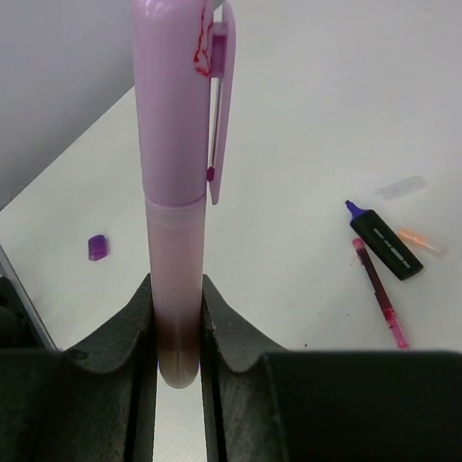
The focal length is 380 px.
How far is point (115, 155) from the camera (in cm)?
62.4
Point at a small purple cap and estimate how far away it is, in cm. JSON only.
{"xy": [98, 243], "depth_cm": 52.1}
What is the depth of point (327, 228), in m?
0.401
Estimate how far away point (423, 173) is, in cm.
38.8
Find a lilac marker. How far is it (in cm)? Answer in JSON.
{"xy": [183, 48], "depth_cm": 6.3}
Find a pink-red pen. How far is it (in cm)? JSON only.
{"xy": [389, 313], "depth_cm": 32.9}
